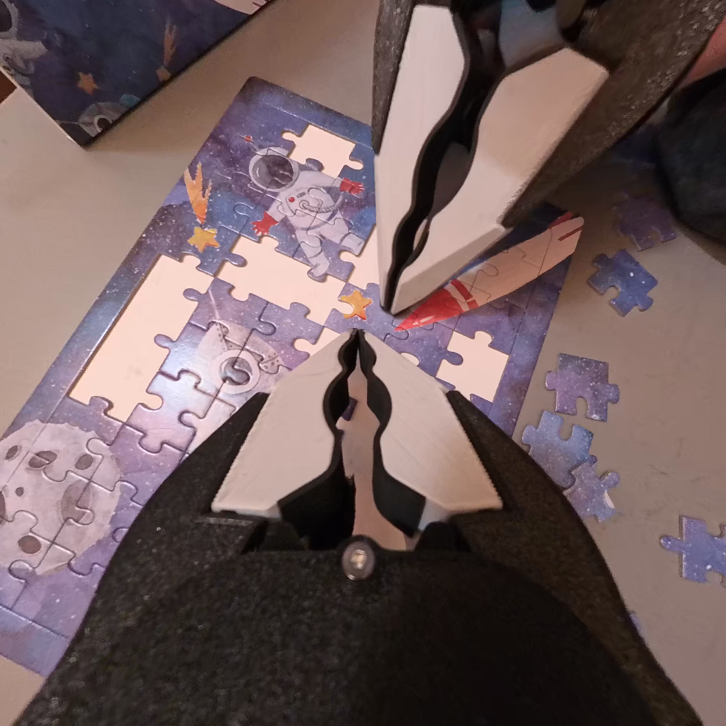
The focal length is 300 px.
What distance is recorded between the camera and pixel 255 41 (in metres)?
0.188

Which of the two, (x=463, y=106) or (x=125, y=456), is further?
(x=125, y=456)

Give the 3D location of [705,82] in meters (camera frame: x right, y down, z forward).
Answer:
(0.173, -0.142, 0.154)

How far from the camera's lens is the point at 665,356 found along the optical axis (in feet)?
0.534

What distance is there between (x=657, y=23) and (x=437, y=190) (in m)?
0.081

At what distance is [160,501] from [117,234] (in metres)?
0.160

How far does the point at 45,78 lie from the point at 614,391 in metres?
0.315

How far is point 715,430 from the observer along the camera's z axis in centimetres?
15.7

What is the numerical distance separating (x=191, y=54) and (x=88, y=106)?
0.219 ft

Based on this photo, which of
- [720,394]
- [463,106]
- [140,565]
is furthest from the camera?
[720,394]

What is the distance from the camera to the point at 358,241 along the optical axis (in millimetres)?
166

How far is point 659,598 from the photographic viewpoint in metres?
0.140

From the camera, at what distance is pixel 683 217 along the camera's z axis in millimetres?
177

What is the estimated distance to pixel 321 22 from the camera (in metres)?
0.194

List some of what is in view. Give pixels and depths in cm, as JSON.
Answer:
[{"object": "tabletop", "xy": [59, 204], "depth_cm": 16.0}]

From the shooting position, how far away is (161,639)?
0.140 feet

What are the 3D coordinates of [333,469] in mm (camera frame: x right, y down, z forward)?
(-7, 25, 71)

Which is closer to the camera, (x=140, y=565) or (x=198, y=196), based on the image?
(x=140, y=565)
